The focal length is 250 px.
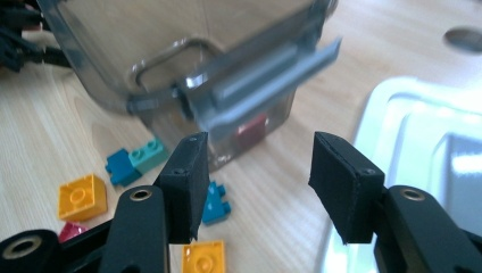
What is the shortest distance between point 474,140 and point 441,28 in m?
0.176

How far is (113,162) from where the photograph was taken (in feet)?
0.761

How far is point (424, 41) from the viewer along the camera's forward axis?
0.296 metres

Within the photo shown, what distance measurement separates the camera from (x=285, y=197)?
0.212 metres

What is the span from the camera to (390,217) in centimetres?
6.4

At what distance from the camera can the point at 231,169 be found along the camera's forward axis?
0.764 feet

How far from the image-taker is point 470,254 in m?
0.048

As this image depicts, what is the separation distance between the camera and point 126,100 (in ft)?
0.376

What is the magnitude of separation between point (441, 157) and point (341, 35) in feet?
0.619

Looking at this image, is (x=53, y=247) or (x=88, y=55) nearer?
(x=53, y=247)

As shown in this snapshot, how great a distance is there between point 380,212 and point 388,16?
13.97 inches

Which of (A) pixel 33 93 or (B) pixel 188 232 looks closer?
(B) pixel 188 232

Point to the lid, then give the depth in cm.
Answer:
(420, 148), 21.4 cm

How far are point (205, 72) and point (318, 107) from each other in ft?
0.561

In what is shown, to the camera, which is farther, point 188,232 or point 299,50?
point 299,50

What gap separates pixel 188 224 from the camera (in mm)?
73

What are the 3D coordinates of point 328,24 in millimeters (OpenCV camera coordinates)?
(119, -152, 334)

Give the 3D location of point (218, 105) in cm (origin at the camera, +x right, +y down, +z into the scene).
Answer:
(-1.2, -1.7, 13.5)
